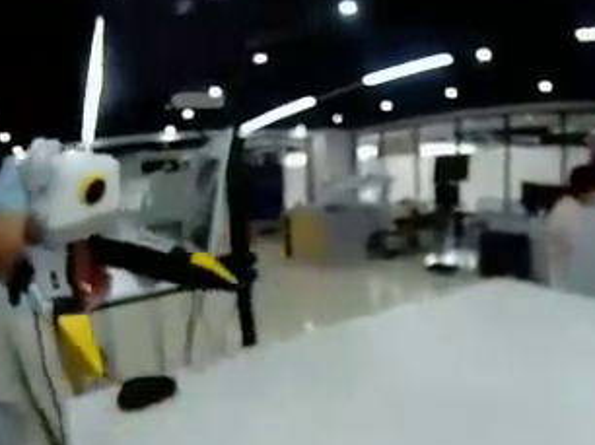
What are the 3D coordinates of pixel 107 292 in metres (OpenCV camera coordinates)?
(-0.177, 0.055, 0.351)

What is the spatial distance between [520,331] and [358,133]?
219.02 inches

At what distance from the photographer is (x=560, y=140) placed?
4866mm

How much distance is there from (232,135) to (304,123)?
18.672 ft

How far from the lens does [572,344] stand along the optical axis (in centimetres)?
61.7

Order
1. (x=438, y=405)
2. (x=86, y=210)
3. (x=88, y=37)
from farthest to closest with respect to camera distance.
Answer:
(x=88, y=37) > (x=438, y=405) > (x=86, y=210)

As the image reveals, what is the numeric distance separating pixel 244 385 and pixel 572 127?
5885 mm

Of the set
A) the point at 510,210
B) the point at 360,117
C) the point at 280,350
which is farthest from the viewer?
the point at 360,117

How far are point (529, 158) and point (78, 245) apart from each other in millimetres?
6074

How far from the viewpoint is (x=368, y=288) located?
4356mm

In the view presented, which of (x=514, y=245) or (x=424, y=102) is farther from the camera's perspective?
(x=424, y=102)

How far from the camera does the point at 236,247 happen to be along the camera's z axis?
34.03 inches

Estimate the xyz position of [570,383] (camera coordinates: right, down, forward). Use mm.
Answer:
(401, 221, 473)

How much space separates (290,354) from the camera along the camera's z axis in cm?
69.4

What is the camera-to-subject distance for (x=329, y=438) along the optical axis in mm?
424

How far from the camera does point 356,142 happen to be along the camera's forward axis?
6.032m

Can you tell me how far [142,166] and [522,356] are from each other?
21.180ft

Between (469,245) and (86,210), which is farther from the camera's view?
(469,245)

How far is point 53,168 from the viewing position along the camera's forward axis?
0.912 feet

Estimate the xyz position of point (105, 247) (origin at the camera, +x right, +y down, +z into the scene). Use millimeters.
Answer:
(-167, 14, 332)

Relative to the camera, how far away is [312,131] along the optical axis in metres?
6.143

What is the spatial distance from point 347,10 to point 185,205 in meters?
4.177

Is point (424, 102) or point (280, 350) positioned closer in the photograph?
point (280, 350)
